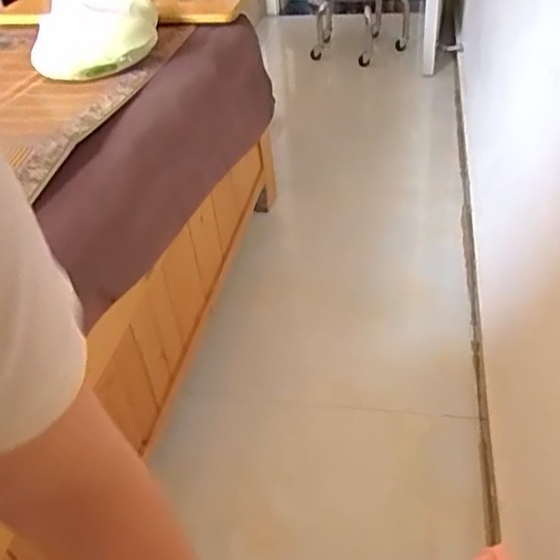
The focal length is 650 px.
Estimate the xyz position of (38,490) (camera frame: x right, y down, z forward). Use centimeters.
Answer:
(-14.1, 12.3, 38.3)

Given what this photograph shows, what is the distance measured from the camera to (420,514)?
1.130 m

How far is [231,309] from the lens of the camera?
1337 millimetres

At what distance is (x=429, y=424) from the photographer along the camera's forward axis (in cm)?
117.6

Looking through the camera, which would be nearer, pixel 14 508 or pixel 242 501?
pixel 14 508

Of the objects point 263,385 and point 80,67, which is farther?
point 263,385

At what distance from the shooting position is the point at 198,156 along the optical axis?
111.4cm

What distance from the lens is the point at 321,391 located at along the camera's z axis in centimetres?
125.1

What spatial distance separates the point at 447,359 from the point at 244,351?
0.402 meters

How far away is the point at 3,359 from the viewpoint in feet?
0.926

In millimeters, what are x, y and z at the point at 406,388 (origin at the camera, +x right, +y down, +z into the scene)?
(240, 206, 1240)

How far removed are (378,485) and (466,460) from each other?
0.531 ft

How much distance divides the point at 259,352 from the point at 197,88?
0.515 metres

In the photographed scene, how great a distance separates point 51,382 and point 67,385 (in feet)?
0.052

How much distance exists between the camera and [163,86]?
116.0 cm

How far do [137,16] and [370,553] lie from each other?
105.5 centimetres

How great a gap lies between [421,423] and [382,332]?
0.814 feet

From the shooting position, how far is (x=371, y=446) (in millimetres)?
1200

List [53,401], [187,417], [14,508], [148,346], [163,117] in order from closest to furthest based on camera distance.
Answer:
[53,401] → [14,508] → [148,346] → [163,117] → [187,417]

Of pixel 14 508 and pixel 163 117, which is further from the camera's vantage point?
pixel 163 117

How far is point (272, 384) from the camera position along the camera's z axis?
1.270 metres

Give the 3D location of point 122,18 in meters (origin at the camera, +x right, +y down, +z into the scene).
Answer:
(-0.279, -0.463, 1.151)

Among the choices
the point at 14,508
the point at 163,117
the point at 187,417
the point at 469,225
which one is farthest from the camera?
the point at 469,225
